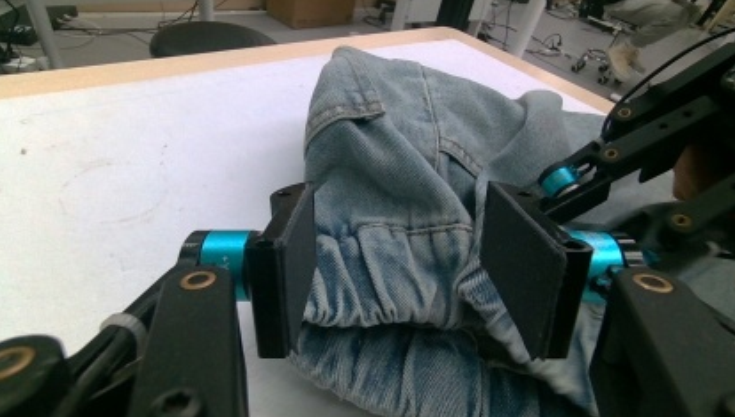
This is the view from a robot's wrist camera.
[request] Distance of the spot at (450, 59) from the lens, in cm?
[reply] The camera sees the spot at (450, 59) at a depth of 47.9 cm.
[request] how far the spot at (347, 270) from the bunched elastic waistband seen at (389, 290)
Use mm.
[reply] The 3D distance between the spot at (347, 270) and the bunched elastic waistband seen at (389, 290) comes to 18 mm.
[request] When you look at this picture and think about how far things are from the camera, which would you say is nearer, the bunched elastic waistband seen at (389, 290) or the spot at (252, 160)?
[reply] The nearer to the camera, of the bunched elastic waistband seen at (389, 290) and the spot at (252, 160), is the bunched elastic waistband seen at (389, 290).
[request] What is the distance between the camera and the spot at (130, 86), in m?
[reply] The spot at (130, 86) is at a depth of 0.289 m.
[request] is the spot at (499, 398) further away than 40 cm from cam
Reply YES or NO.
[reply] NO
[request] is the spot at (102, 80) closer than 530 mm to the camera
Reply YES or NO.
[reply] YES
